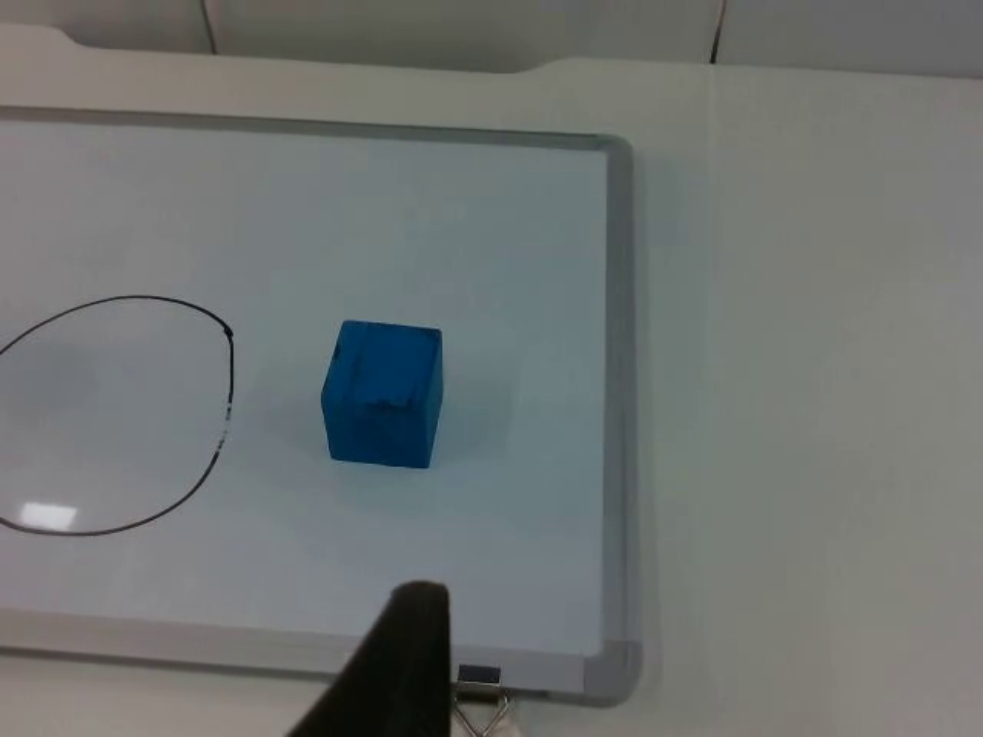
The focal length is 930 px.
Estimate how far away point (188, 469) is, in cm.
45.9
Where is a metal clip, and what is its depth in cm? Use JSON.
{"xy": [484, 685], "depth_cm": 38.4}
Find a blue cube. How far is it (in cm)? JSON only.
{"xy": [386, 393], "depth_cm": 42.5}
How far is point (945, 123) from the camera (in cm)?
65.9
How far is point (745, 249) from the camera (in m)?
0.573
